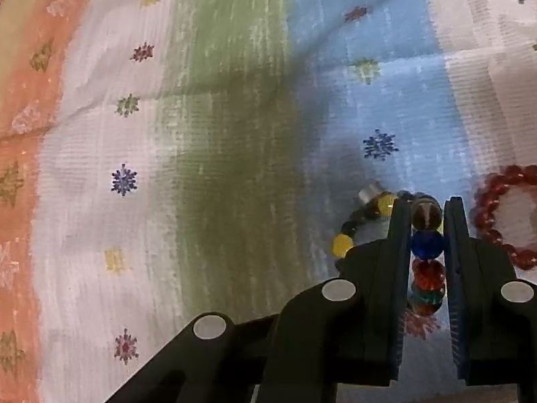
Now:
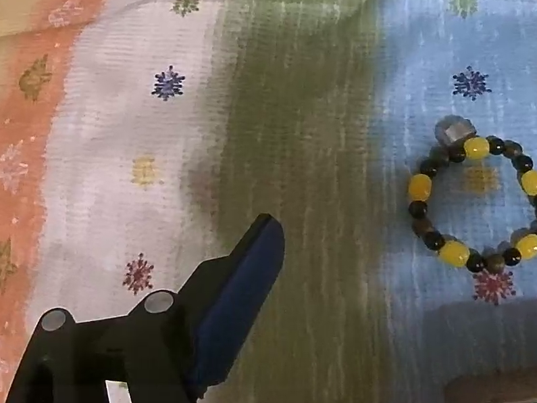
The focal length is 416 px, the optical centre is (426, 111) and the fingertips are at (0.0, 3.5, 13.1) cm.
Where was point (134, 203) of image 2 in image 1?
[112, 288]
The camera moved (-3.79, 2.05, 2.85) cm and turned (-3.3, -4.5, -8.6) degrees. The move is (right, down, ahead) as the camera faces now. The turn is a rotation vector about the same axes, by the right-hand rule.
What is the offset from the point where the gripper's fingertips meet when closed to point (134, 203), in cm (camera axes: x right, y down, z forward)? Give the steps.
Match in image 1: (112, 288)
Lens distortion: too large to triangulate
Depth ≈ 18.3 cm
Right of the camera ≈ -16.0 cm
Down from the camera ≈ 5.0 cm
Offset = (right, down, depth) − fingertips = (-16.0, 5.0, 18.3) − (0.0, 3.5, 13.1) = (-16.0, 1.5, 5.2) cm
If I closed now, would that point be between the fingertips? no
